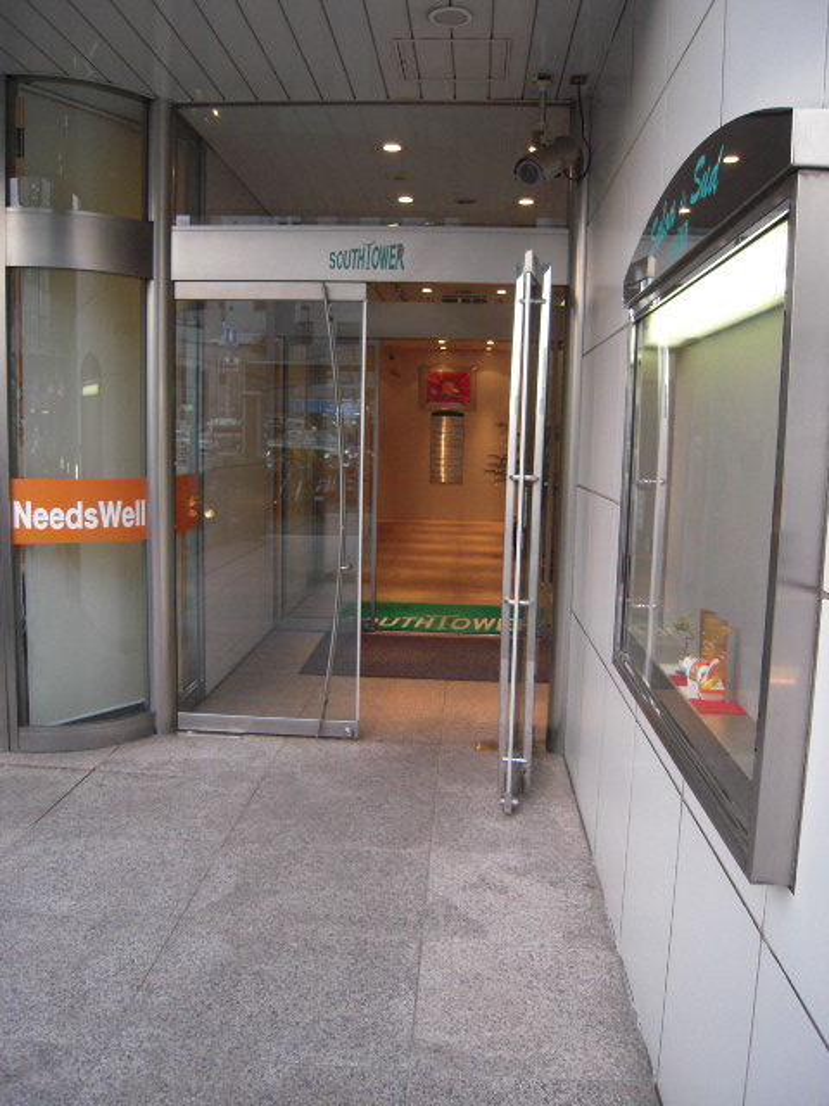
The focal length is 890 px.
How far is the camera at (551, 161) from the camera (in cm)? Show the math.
Endpoints: (513, 169), (581, 151)
Real size ≈ 30.2 cm
Apparent size = √((581 - 513)² + (169 - 151)²) = 70 px
Depth = focal length · real size / apparent size = 890 · 30.2 / 70 = 384.0 cm
